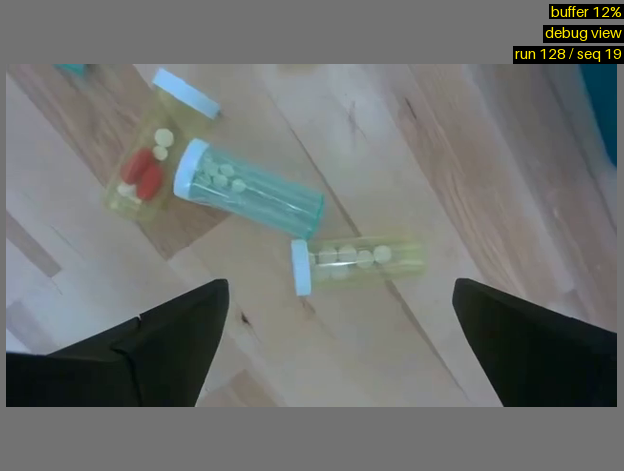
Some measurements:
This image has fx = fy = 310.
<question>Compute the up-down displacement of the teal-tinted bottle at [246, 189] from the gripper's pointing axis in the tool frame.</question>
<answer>0.027m up</answer>
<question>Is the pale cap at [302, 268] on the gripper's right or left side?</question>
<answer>left</answer>
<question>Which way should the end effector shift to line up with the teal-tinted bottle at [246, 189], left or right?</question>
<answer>left</answer>
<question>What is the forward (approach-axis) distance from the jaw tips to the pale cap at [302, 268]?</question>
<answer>approx. 0.028m</answer>
